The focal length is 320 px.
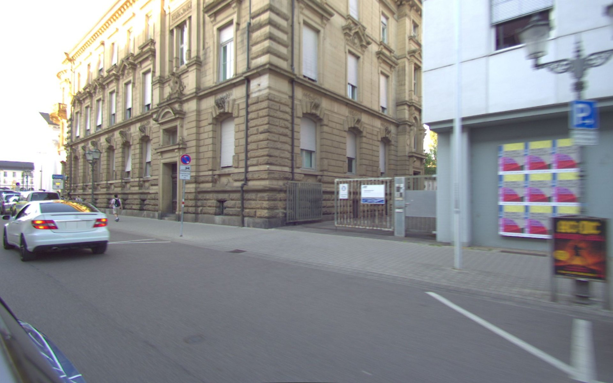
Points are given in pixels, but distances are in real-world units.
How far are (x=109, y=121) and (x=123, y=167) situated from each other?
5.37 meters

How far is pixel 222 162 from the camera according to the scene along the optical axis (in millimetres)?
18039

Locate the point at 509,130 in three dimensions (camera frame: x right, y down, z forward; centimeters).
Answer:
(590, -166, 905)

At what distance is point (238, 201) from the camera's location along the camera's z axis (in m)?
16.2

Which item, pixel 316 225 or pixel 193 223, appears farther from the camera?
pixel 193 223

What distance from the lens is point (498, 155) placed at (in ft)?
30.2

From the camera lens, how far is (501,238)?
914cm

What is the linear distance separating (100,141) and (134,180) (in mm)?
9027

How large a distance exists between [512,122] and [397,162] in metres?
16.5

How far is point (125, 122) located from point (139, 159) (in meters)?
4.21

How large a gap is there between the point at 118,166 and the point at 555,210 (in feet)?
95.5

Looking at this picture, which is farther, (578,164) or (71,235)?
(578,164)

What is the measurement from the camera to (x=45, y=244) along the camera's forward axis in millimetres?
6378

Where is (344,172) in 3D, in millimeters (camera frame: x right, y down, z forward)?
(2643, -1060, 19668)

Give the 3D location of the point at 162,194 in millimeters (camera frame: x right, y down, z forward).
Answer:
(-9197, 261, 20965)

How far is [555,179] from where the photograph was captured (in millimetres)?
8260

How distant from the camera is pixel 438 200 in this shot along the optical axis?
10.6 metres

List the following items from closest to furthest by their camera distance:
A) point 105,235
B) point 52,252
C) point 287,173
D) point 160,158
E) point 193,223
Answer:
point 52,252, point 105,235, point 287,173, point 193,223, point 160,158

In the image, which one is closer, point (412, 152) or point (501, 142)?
point (501, 142)

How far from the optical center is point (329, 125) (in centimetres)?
1849

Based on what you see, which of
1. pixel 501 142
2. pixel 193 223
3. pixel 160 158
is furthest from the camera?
pixel 160 158

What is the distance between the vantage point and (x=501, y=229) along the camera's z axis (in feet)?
29.9

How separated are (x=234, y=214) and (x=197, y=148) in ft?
16.9
